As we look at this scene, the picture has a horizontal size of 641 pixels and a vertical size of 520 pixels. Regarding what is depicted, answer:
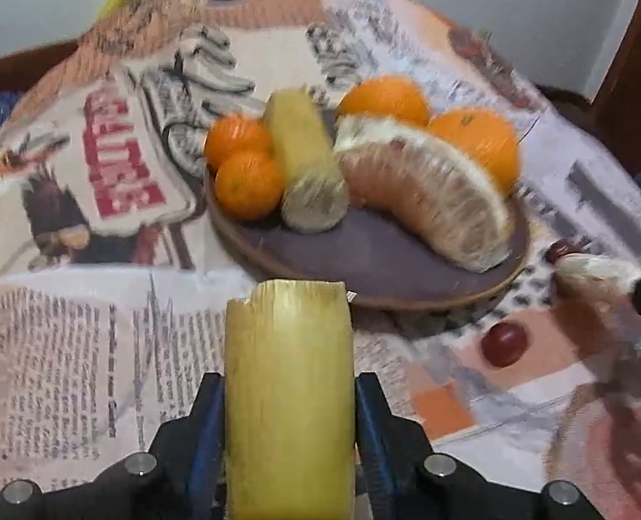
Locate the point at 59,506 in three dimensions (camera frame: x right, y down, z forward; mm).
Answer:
(-49, 47, 59)

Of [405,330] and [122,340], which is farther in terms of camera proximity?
[405,330]

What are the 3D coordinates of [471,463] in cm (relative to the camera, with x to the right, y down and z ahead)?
(6.5, 8.4, 15.4)

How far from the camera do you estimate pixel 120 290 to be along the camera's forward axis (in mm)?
176

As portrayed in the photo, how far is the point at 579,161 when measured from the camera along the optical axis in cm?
35.0

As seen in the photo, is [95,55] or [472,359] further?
[95,55]

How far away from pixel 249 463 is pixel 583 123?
240.3 centimetres

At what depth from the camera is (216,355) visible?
0.556ft

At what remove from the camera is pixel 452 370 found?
0.19 meters

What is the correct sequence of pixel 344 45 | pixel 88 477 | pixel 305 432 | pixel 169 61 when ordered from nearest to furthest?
pixel 305 432 → pixel 88 477 → pixel 169 61 → pixel 344 45

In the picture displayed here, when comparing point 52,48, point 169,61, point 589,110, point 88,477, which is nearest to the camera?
point 88,477

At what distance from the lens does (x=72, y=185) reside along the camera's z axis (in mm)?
212

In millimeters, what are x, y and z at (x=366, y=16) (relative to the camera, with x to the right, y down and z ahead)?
(66, -330, 498)

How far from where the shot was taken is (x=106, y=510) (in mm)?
57

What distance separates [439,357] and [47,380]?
176mm

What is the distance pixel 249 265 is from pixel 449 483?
0.499 ft

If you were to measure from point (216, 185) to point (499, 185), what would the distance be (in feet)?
0.53

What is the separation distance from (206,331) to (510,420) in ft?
0.47

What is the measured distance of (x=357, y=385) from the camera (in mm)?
114

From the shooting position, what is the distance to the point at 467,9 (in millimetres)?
1449

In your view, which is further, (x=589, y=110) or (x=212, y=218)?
(x=589, y=110)

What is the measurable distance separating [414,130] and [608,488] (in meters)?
0.21

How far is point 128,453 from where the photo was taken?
13.0 cm
